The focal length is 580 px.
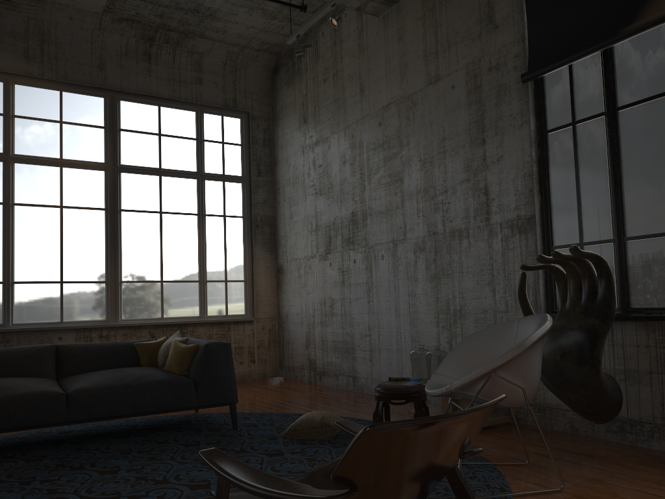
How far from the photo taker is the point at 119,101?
27.6 ft

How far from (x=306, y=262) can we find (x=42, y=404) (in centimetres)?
465

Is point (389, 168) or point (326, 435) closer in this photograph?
point (326, 435)

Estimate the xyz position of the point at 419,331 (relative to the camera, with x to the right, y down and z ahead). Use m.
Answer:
(0.98, 0.70, 6.43)

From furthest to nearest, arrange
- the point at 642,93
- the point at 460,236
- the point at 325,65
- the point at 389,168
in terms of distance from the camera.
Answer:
1. the point at 325,65
2. the point at 389,168
3. the point at 460,236
4. the point at 642,93

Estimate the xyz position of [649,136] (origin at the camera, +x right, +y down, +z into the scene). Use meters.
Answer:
(2.40, -0.99, 4.36)

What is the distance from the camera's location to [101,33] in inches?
323

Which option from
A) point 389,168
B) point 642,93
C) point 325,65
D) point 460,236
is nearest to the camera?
point 642,93

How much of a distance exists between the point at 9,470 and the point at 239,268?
5.29m

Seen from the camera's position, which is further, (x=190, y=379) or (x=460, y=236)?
(x=460, y=236)

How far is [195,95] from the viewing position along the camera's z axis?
29.4 feet

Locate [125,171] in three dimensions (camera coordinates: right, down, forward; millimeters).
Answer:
(-3014, -1402, 8388)

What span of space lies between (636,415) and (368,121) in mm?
4568

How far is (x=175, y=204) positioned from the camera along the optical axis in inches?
344

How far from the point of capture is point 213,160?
9.13 metres

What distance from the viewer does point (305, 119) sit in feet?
28.5

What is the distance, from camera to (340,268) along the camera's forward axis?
25.7 ft

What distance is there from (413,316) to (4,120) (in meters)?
5.91

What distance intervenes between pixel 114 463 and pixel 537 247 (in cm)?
390

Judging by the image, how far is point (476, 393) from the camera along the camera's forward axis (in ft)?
11.1

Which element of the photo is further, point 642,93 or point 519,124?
point 519,124

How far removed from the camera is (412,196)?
6547 mm
